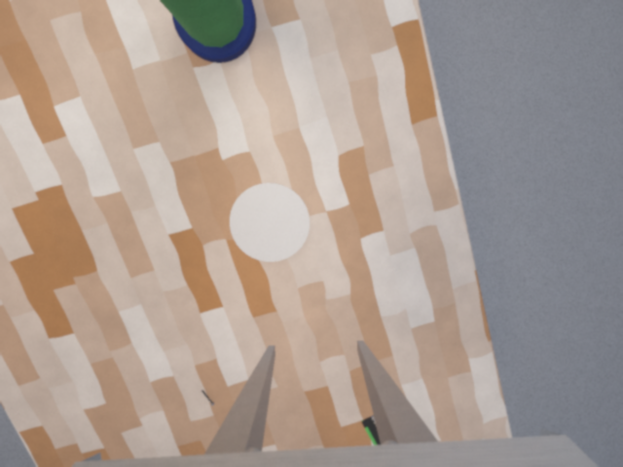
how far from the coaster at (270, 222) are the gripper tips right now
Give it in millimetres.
278 millimetres

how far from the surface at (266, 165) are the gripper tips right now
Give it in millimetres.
296 millimetres

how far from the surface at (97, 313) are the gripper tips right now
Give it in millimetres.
404 millimetres

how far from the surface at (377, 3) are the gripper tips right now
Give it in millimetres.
398 millimetres

